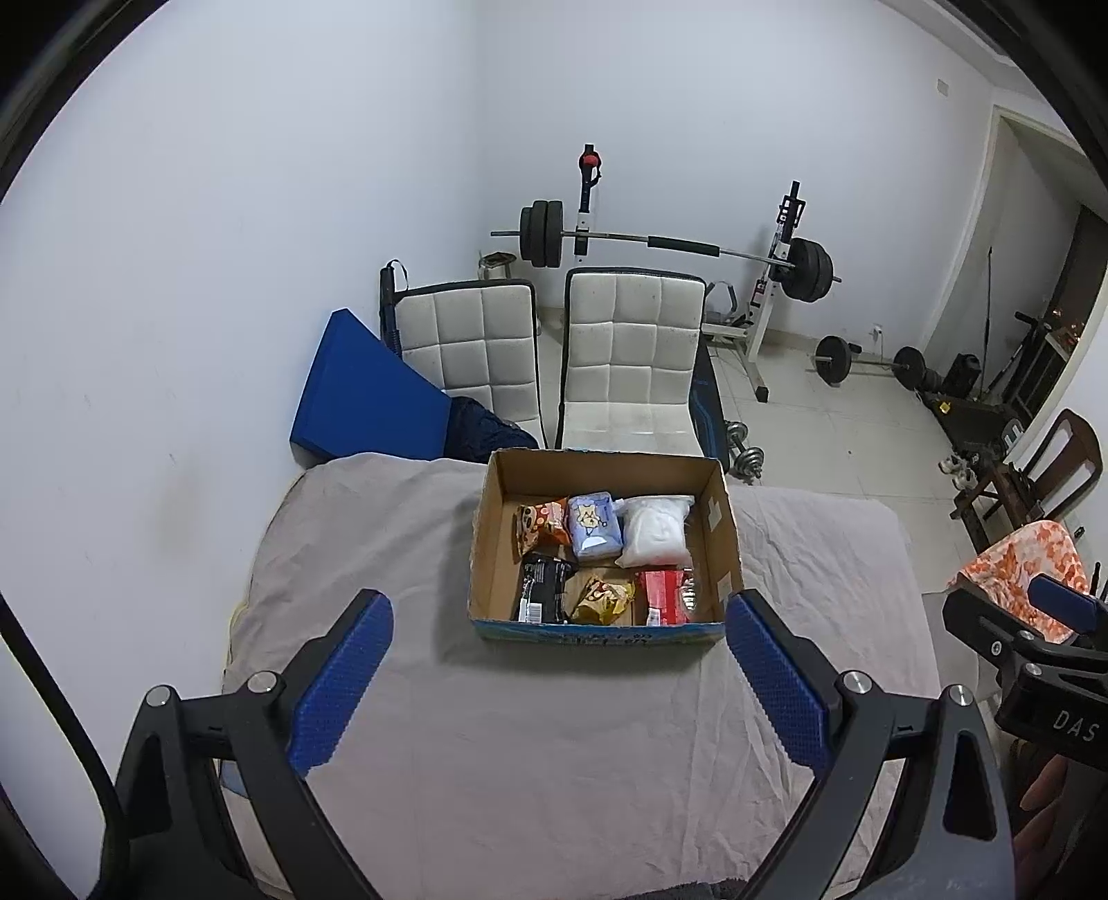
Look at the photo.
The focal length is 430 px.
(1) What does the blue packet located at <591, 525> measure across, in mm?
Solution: Somewhere near 74mm.
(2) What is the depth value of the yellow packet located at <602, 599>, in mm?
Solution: 544mm from the camera.
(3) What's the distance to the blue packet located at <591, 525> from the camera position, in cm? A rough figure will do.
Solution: The camera is 63cm from the blue packet located at <591, 525>.
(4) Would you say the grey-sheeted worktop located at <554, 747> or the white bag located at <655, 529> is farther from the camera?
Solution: The white bag, it's more distant.
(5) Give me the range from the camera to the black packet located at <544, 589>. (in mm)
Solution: I'd say 576mm.
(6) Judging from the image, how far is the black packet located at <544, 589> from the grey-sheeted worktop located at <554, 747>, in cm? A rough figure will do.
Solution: About 22cm.
